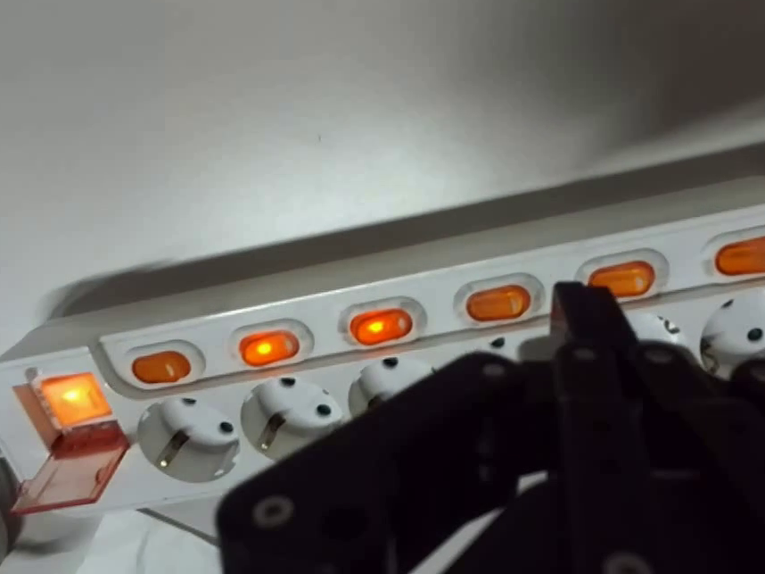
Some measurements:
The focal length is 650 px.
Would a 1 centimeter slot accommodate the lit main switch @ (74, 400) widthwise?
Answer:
no
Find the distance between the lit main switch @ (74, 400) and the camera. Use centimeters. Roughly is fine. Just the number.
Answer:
25
